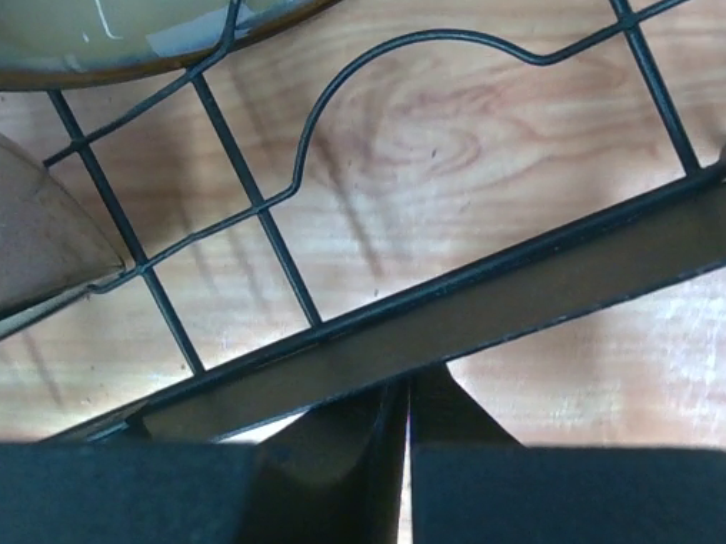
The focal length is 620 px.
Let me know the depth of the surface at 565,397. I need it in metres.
0.158 m

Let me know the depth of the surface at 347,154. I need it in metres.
0.164 m

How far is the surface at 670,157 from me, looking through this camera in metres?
0.135 m

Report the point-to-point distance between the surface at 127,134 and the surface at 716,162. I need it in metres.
0.160 m

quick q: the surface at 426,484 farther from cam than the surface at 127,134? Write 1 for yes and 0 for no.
0

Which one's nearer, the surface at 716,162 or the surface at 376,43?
The surface at 716,162

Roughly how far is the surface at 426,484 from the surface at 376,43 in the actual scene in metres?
0.140 m

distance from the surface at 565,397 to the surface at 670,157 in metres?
0.067 m

